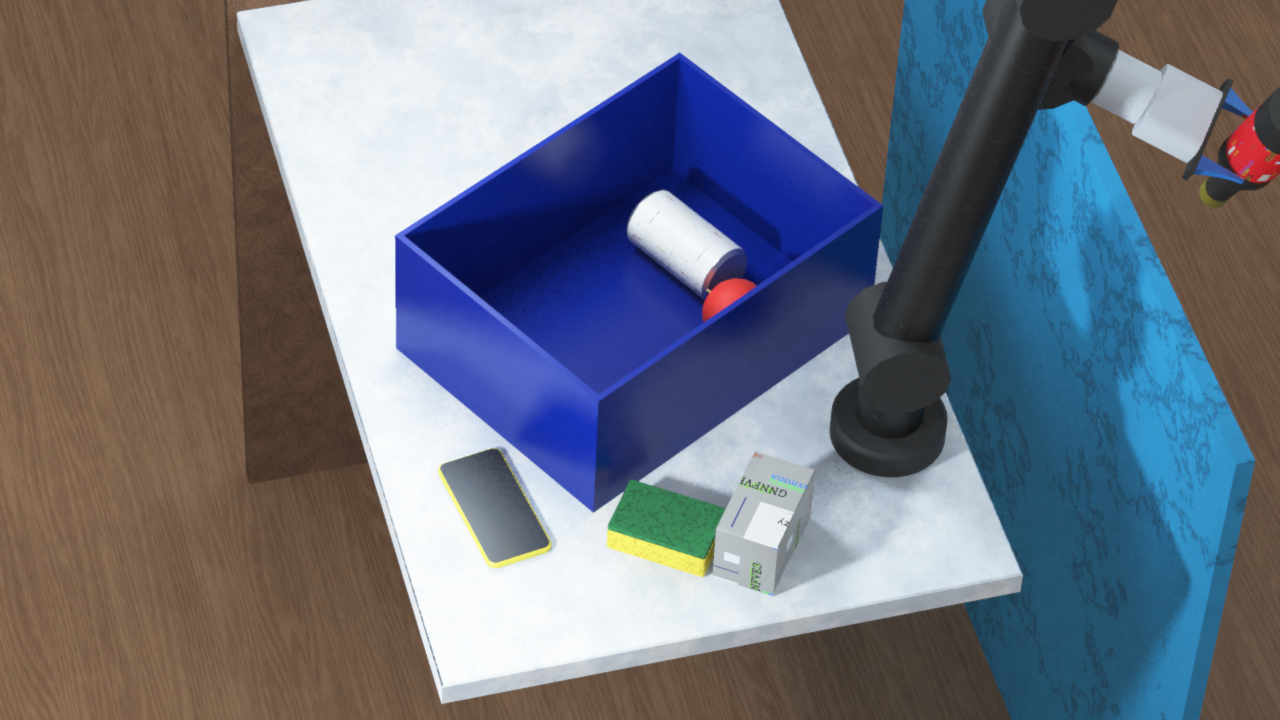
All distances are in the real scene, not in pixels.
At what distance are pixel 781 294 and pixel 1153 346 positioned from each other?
0.396m

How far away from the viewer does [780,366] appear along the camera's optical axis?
4517 mm

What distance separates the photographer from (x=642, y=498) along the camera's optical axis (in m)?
4.379

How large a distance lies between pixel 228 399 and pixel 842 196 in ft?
4.277

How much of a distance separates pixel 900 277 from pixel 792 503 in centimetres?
24.8

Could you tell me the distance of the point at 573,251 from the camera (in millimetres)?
4646

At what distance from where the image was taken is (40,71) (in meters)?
5.951

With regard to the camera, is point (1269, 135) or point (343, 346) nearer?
point (1269, 135)

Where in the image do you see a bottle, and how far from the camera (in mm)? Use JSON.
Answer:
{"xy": [1248, 154], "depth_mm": 4201}

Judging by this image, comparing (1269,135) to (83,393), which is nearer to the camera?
(1269,135)

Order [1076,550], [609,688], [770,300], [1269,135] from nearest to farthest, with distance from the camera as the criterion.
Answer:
1. [1269,135]
2. [770,300]
3. [1076,550]
4. [609,688]

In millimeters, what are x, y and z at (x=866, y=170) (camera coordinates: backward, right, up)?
(-5882, 304, 254)

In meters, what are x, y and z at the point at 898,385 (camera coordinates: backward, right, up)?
(-4.360, 0.257, -0.025)

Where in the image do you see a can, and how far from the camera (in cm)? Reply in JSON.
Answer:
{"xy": [684, 243], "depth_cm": 457.6}

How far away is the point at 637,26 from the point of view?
16.023 feet

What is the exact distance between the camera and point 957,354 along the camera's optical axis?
17.134ft

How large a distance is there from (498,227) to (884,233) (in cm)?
101.0

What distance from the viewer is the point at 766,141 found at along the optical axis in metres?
4.565

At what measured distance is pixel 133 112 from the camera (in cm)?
590.5
